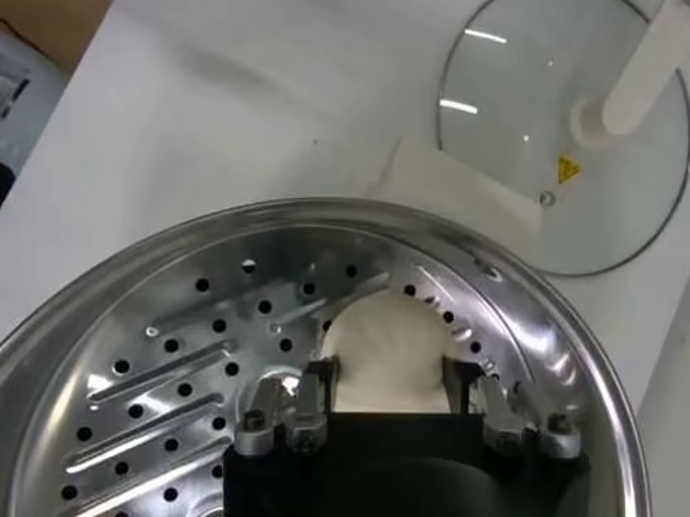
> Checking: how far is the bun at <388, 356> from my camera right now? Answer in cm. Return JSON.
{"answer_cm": 22.9}
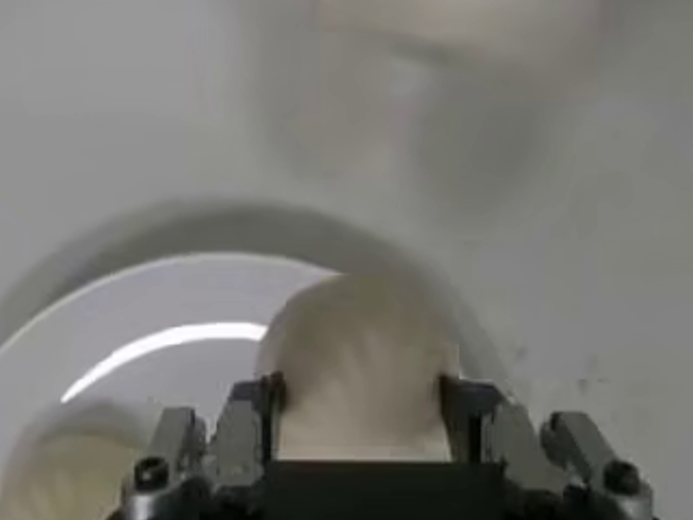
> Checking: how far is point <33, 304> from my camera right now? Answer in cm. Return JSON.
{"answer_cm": 37.8}
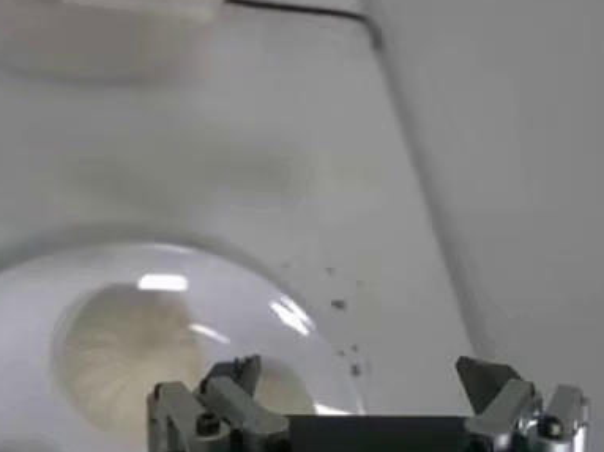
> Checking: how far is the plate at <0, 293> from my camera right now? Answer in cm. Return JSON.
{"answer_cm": 29.1}
